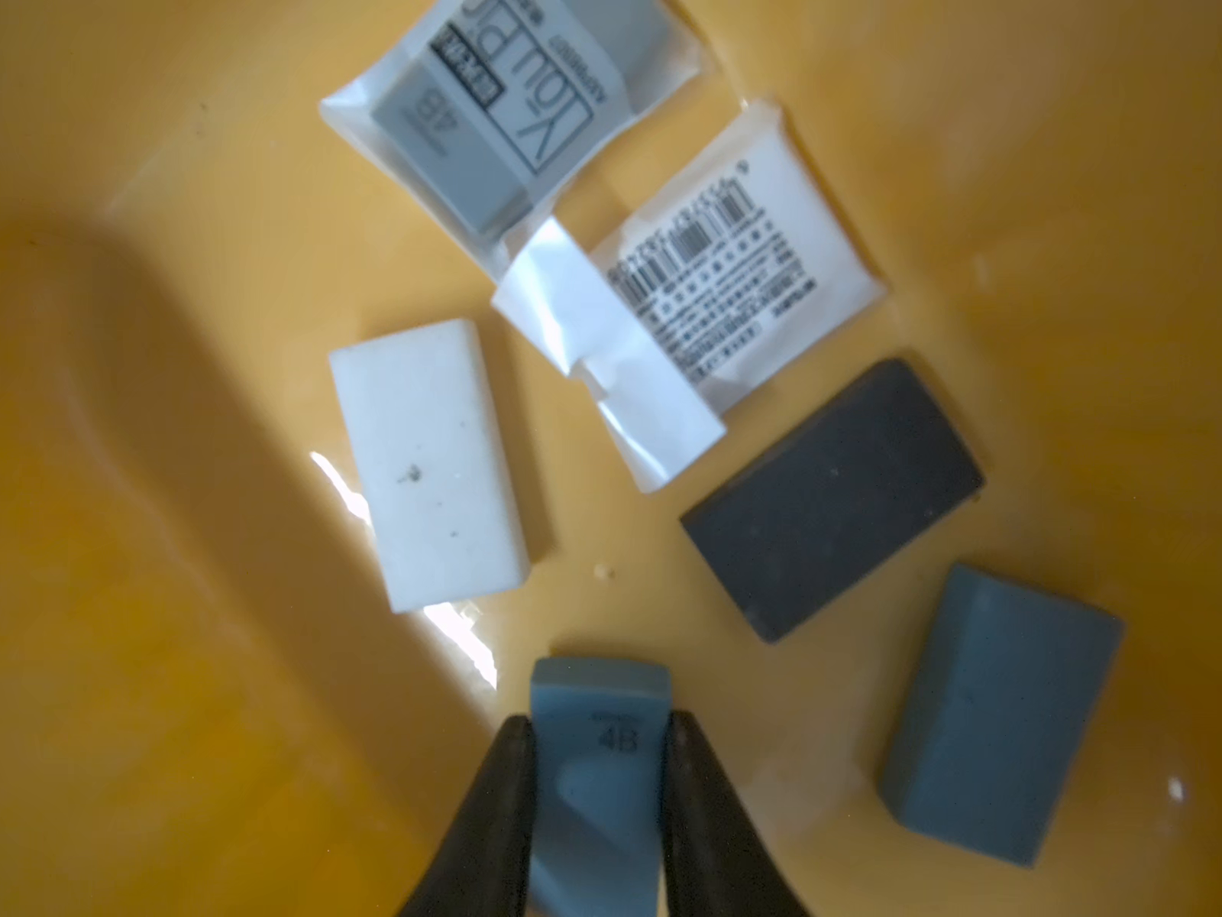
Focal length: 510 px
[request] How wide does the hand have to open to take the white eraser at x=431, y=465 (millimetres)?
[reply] In reality, the white eraser at x=431, y=465 is 25 millimeters wide.
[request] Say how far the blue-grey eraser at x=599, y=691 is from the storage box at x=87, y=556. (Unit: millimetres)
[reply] Going straight from the blue-grey eraser at x=599, y=691 to the storage box covers 86 millimeters.
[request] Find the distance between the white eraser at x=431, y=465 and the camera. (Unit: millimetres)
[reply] The white eraser at x=431, y=465 sits 88 millimeters from the camera.
